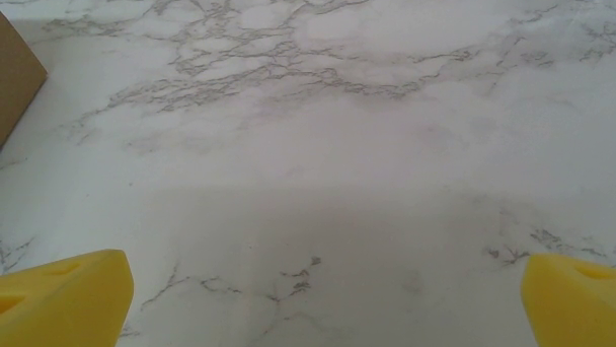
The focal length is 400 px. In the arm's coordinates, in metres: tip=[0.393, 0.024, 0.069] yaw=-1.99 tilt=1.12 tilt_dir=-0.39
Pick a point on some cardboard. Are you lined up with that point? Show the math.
Cardboard: pixel (23, 74)
Going straight down, the gripper lands at: (336, 327)
Error right in the image ≈ -0.159 m
Error up in the image ≈ 0.113 m
Image right, in the arm's axes = (cos(yaw), sin(yaw)) = (cos(-1.99), sin(-1.99)) = (-0.407, -0.913)
Image up, in the arm's axes = (-sin(yaw), cos(yaw)) = (0.913, -0.407)
Move = error right × image right + error up × image up = -0.159 × (-0.407, -0.913) + 0.113 × (0.913, -0.407) = (0.168, 0.099) m
Goal = tip + move = (0.393, 0.024) + (0.168, 0.099) = (0.561, 0.123) m
Distance to move = √(0.168² + 0.099²) = 0.195 m
Lined up (within 0.02 m)? 0.195 ≥ 0.02, so no
